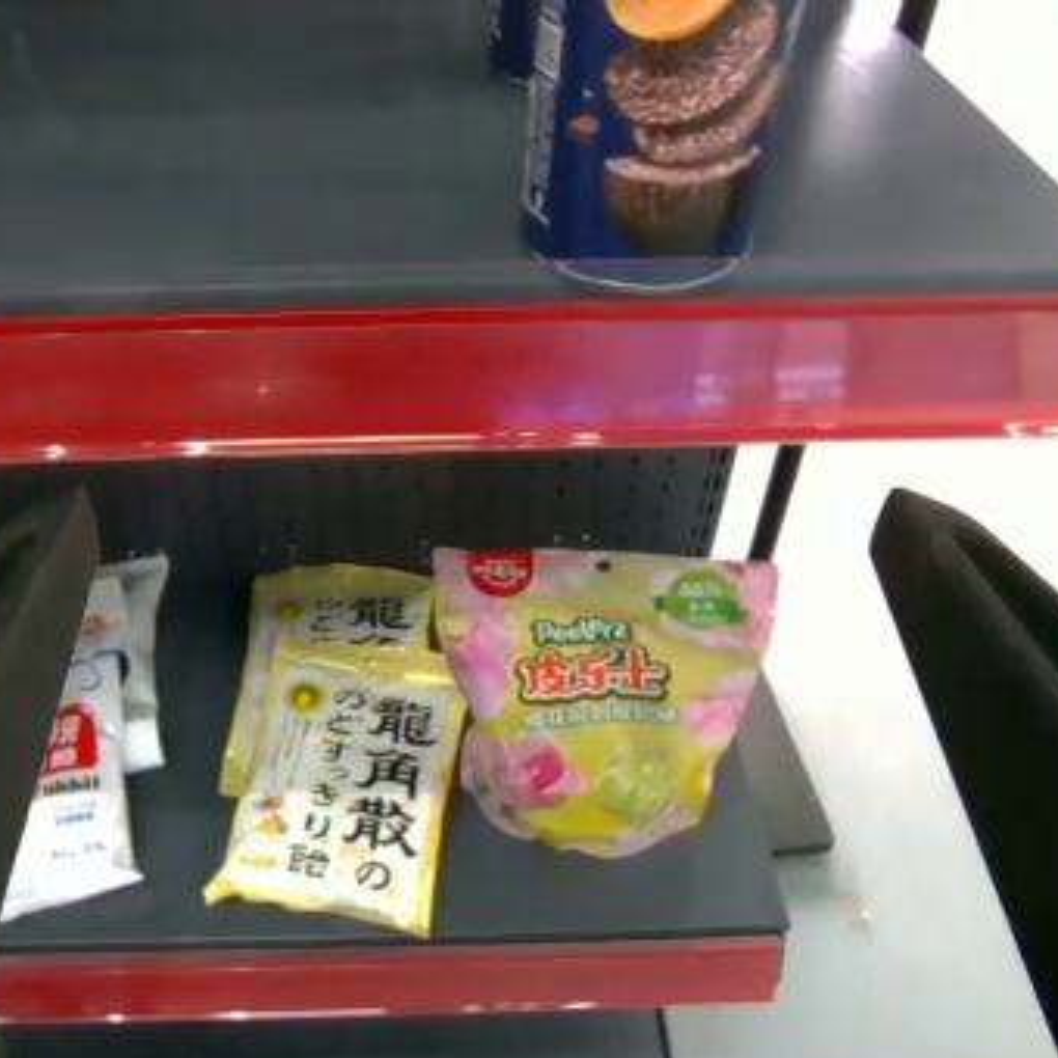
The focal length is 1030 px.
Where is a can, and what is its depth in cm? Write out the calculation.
Position in the image: (658, 82)
Edges: (530, 132), (762, 148)
Size in pixels = √((762 − 530)² + (148 − 132)²) = 233 px
Physical size ≈ 5.8 cm
Depth = focal length × physical size ÷ size in pixels = 1030 × 5.8 ÷ 233 = 25.6 cm
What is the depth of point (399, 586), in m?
0.771
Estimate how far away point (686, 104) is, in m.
0.239
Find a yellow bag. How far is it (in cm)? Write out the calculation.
Position in the image: (337, 819)
Edges: (258, 766), (445, 797)
Size in pixels = √((445 − 258)² + (797 − 766)²) = 190 px
Physical size ≈ 11.9 cm
Depth = focal length × physical size ÷ size in pixels = 1030 × 11.9 ÷ 190 = 64.5 cm
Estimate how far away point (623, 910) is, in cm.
61.4
